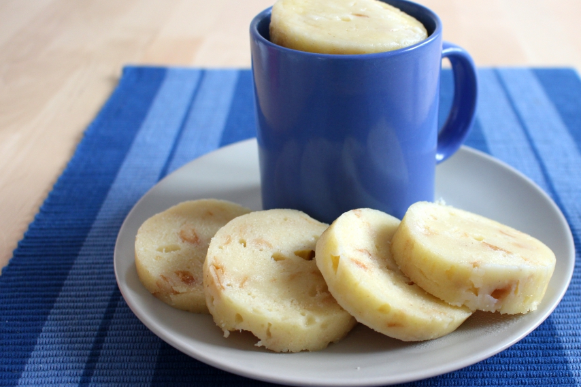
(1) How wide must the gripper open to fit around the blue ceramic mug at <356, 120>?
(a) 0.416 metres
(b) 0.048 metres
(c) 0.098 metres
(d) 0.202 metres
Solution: c
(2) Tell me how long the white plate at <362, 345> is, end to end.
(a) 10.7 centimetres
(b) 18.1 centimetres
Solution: b
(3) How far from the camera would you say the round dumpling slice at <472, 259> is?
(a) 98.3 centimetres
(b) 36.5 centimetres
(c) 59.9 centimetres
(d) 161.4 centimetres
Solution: b
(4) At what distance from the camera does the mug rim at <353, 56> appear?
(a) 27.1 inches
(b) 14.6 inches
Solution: b
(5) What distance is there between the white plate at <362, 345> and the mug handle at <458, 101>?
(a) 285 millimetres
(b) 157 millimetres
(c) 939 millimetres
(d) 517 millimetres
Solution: b
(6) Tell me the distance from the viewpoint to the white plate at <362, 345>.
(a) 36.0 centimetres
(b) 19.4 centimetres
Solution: a
